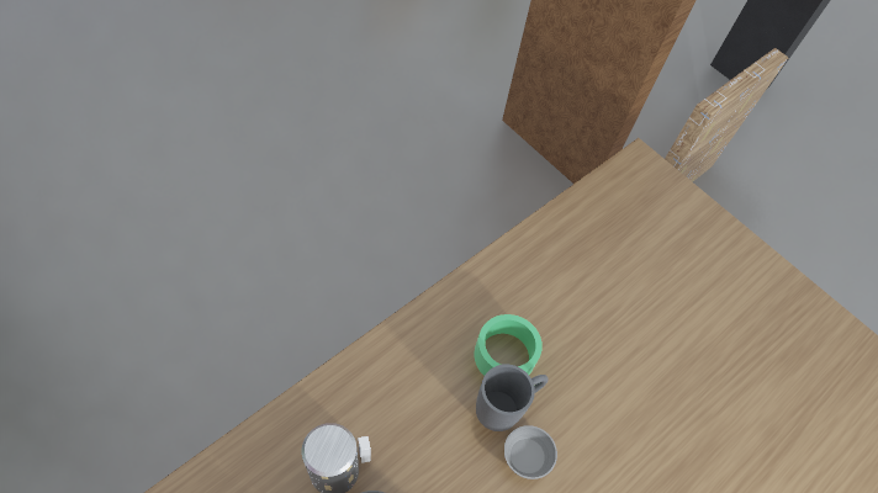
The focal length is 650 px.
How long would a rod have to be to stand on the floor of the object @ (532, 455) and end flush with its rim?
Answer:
2 centimeters
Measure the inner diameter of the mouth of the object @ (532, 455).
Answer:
7 centimeters
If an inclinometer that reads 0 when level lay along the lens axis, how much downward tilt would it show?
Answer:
57°
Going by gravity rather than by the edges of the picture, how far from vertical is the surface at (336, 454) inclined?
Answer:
90°
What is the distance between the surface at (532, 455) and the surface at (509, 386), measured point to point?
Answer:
10 centimeters
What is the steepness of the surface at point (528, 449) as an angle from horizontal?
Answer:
0°
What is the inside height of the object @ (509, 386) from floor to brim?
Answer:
9 centimeters
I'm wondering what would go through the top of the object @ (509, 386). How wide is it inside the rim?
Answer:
6 centimeters
